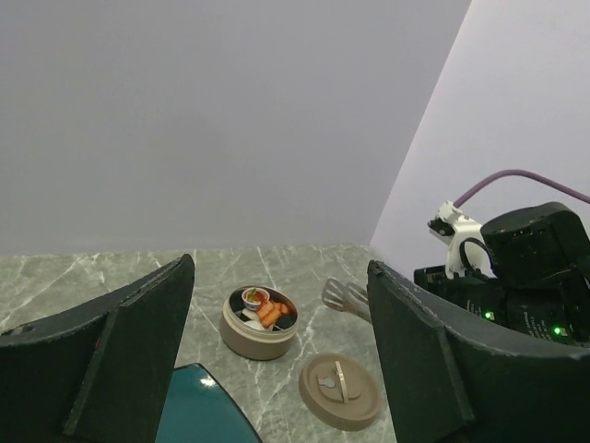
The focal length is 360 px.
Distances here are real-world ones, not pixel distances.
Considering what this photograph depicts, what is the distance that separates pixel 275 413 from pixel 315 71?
0.592 m

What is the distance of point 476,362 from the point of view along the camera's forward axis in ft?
0.200

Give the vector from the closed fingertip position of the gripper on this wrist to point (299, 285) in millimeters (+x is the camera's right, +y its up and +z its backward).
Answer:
(17, -107, -582)

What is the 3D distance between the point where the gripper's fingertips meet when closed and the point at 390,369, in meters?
0.058

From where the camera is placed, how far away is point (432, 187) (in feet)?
2.923

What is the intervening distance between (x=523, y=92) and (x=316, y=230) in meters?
0.530

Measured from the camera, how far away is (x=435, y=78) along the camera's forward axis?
87.9 centimetres

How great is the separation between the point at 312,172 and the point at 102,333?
75.3 cm

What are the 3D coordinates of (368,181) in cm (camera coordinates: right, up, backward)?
(19.2, 10.9, -92.9)

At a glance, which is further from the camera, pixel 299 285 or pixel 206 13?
pixel 299 285

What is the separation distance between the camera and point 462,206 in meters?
0.831

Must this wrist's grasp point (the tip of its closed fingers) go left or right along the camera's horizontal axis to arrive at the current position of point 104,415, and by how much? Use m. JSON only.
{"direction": "left", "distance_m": 0.038}

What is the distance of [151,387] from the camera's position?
10.8 centimetres

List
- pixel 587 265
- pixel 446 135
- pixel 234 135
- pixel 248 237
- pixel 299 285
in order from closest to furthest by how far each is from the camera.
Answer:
pixel 587 265, pixel 234 135, pixel 299 285, pixel 248 237, pixel 446 135

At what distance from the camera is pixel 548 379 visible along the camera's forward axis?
0.047m

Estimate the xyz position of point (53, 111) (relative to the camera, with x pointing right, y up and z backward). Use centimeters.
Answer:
(-34.4, 16.1, -51.0)

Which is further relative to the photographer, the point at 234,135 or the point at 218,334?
the point at 234,135

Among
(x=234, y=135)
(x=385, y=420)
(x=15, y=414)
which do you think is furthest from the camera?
(x=234, y=135)

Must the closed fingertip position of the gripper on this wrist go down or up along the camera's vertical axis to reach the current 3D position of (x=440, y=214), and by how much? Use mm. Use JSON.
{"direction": "up", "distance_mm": 28}

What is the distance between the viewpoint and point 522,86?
724 millimetres

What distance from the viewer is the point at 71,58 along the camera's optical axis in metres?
0.492

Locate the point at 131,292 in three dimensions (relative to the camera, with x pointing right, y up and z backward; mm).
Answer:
(-47, -20, -103)

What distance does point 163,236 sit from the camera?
27.31 inches

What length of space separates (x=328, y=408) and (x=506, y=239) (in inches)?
11.94

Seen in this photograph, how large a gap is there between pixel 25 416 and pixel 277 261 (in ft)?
2.404

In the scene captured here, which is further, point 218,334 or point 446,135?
point 446,135

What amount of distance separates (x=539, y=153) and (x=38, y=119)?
867 mm
